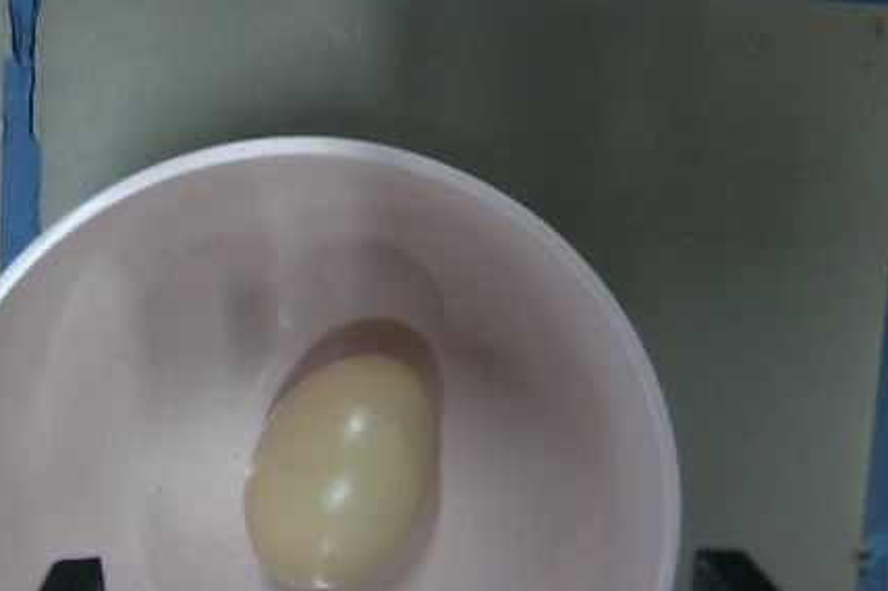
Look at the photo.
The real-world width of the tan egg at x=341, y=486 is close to 4 centimeters.
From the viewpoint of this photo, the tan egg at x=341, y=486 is 22 centimeters away.
